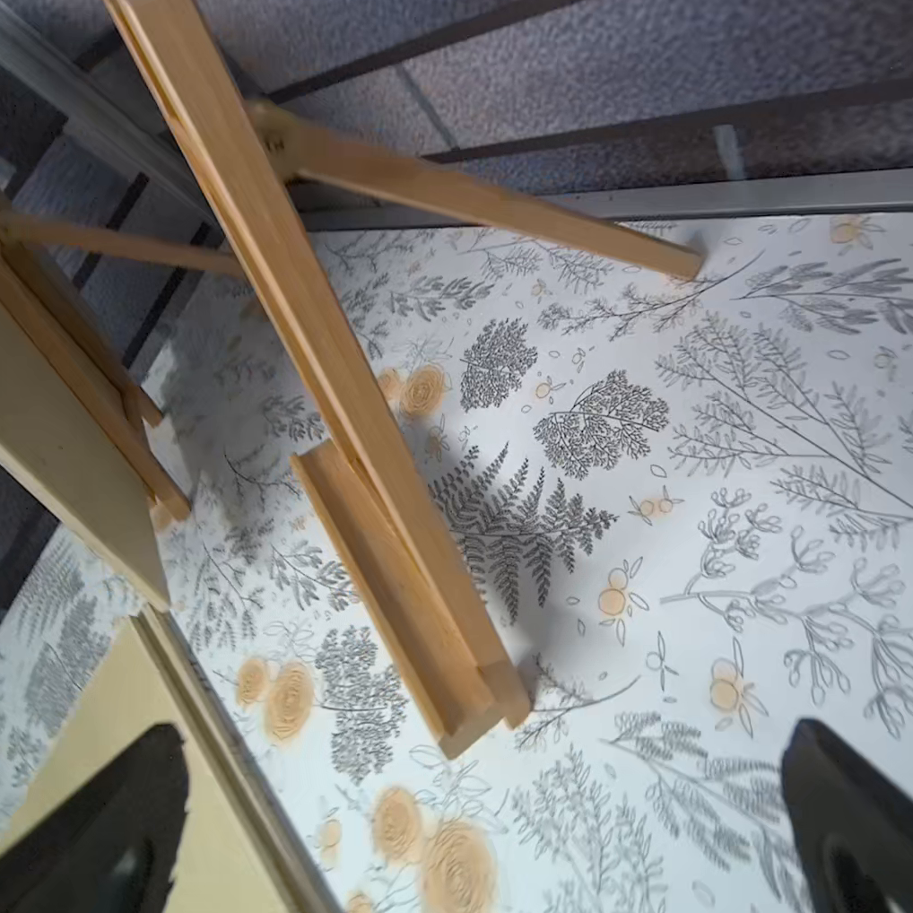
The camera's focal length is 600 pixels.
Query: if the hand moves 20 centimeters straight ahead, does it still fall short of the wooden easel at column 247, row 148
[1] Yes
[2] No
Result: [2]
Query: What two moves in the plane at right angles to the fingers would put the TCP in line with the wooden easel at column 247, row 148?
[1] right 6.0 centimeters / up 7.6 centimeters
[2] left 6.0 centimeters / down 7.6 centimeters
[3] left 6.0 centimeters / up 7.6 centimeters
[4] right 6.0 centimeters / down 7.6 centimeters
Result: [3]
